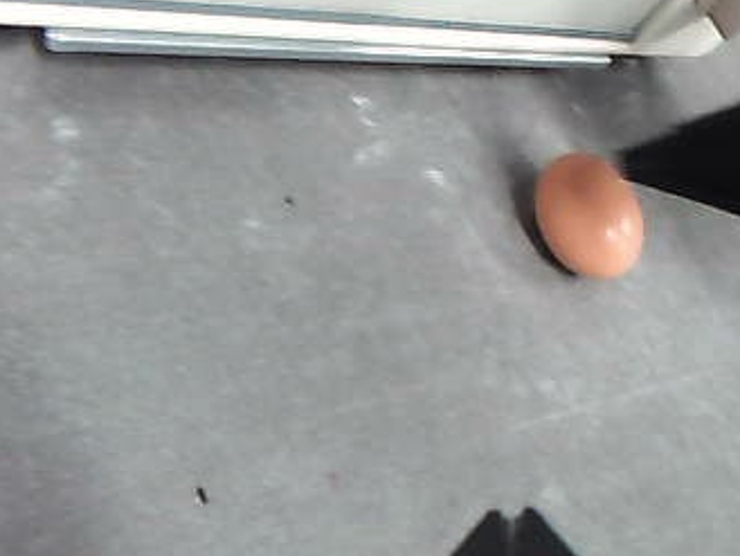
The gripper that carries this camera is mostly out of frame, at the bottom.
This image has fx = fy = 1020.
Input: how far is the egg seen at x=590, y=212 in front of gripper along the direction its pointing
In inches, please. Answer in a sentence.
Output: Counting only the direction the gripper points, the egg seen at x=590, y=212 is ahead of the jaw tips by 12.3 inches.
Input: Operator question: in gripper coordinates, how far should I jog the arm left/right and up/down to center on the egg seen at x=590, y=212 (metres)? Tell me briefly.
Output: Move the gripper 0.032 metres right and 0.049 metres down.
